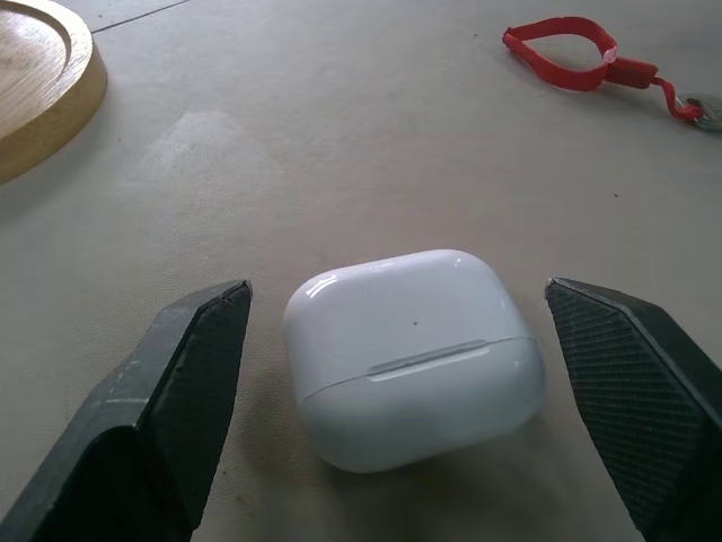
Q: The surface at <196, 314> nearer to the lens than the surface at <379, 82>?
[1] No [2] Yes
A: 2
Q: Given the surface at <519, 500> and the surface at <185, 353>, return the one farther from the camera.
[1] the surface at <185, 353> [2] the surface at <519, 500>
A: 2
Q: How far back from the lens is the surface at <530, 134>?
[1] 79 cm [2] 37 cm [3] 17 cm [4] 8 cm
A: 3
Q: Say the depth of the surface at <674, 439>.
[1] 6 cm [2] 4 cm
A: 1
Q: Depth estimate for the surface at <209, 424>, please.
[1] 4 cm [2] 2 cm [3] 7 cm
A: 3
